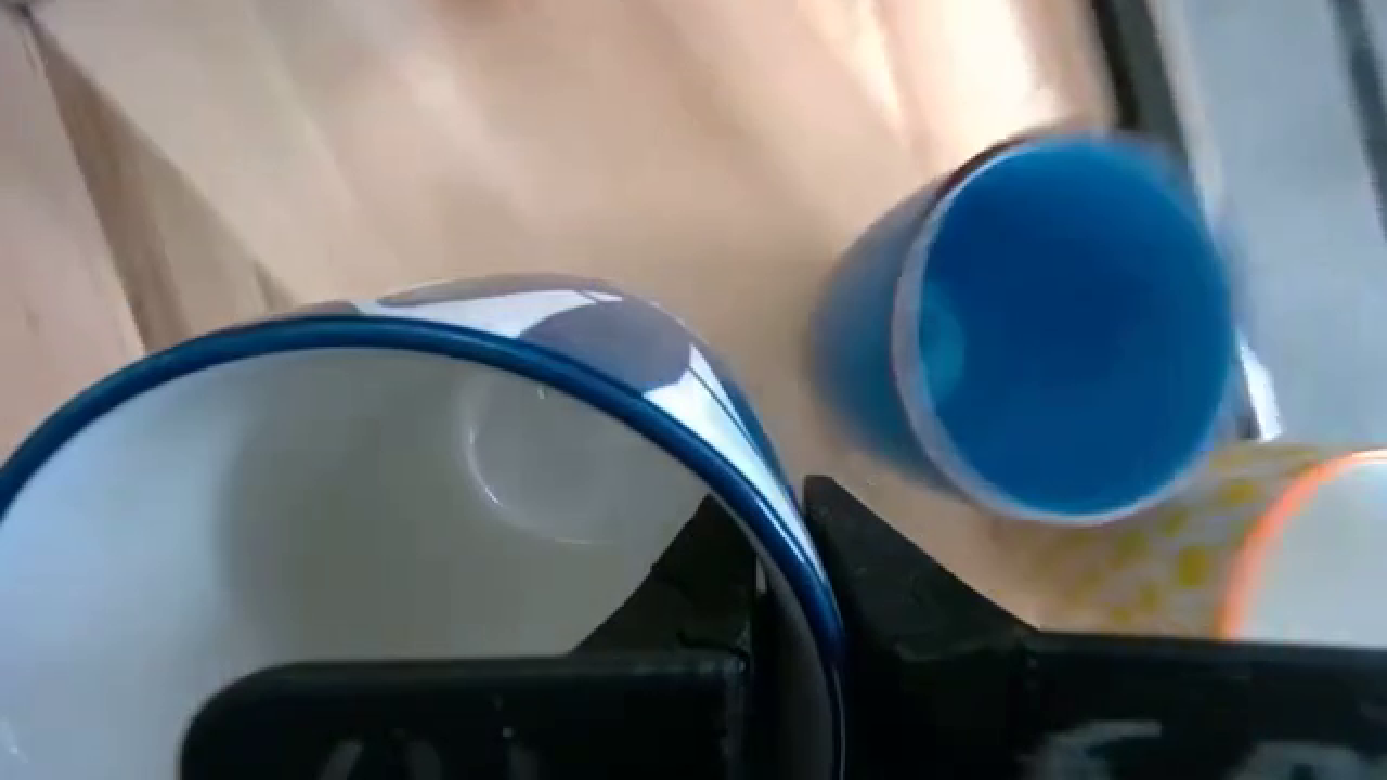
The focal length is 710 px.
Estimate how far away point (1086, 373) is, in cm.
18.6
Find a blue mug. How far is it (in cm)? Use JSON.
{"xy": [1099, 310], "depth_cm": 18.3}
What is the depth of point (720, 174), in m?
0.244
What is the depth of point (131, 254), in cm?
25.5
